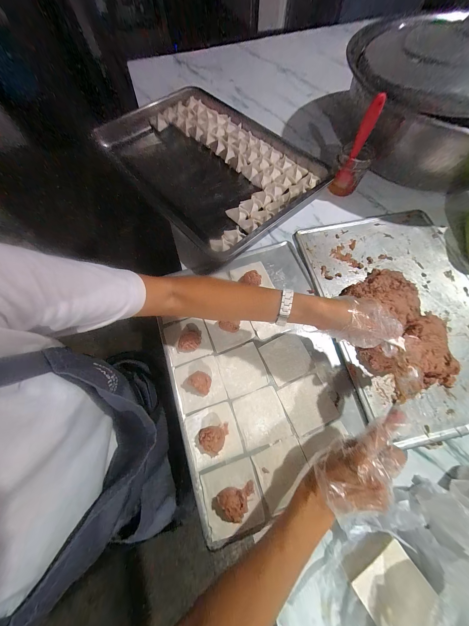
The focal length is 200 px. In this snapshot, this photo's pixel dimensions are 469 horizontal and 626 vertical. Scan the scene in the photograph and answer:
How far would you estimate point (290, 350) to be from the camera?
38.1 centimetres

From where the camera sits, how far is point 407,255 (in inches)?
17.69

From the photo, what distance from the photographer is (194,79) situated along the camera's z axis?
716 mm

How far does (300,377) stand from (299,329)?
0.09 m

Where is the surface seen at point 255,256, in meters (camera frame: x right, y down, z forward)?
(0.048, -0.127, 0.454)

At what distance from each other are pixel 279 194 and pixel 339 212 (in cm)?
15.6

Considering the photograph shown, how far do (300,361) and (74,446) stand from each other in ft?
1.09

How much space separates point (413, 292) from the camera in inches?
14.35

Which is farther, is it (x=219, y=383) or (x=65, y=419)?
(x=219, y=383)

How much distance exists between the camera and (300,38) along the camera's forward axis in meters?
0.70

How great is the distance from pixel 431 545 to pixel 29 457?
44.8 centimetres

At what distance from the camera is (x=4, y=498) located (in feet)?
0.47

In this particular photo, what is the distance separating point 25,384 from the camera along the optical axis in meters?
0.17

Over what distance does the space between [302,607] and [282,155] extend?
832 millimetres

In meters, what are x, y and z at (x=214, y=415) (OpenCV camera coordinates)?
(-0.033, 0.173, 0.340)

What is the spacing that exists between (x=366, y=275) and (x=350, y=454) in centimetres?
34.6

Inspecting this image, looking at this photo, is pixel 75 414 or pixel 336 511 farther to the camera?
pixel 336 511

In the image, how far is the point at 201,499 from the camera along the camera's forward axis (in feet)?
0.96

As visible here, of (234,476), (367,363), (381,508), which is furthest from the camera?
(367,363)

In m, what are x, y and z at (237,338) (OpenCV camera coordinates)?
(0.006, 0.050, 0.389)

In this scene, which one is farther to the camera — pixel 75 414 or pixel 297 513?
pixel 297 513

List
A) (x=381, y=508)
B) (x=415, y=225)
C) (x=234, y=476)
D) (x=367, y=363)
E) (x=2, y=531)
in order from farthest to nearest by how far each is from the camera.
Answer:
(x=415, y=225) → (x=367, y=363) → (x=234, y=476) → (x=381, y=508) → (x=2, y=531)

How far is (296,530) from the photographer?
0.24 meters
